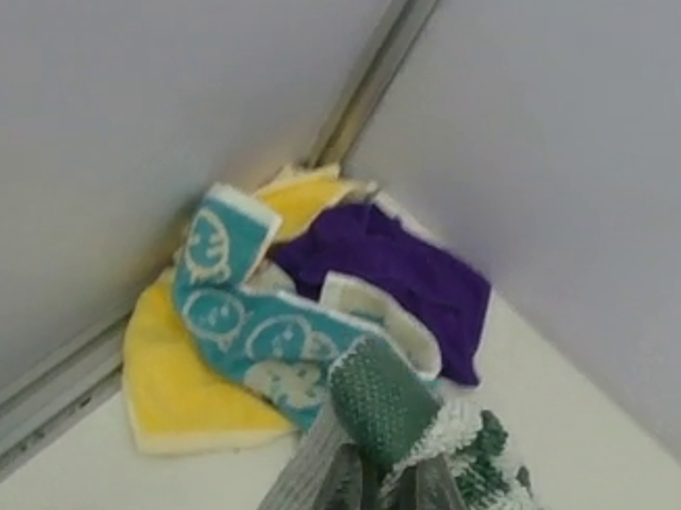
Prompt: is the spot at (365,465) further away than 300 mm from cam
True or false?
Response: false

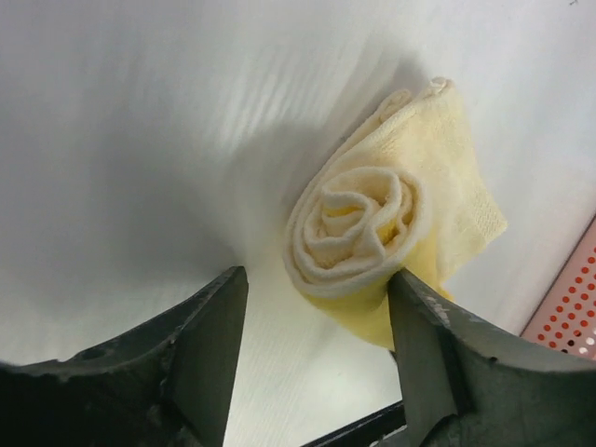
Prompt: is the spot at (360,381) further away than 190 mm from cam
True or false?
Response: true

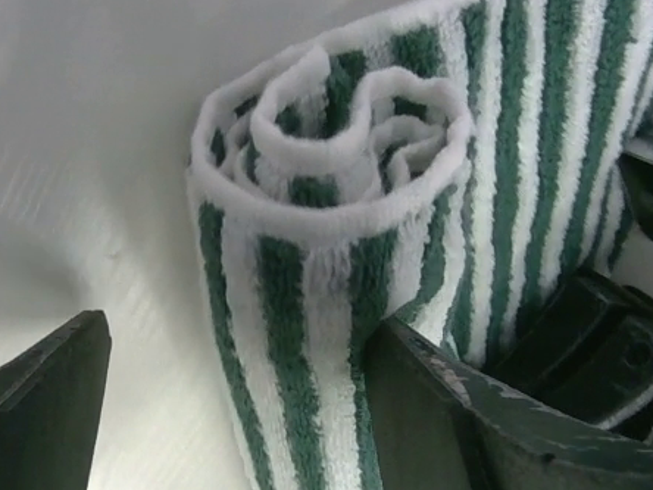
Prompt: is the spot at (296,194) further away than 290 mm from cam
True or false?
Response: false

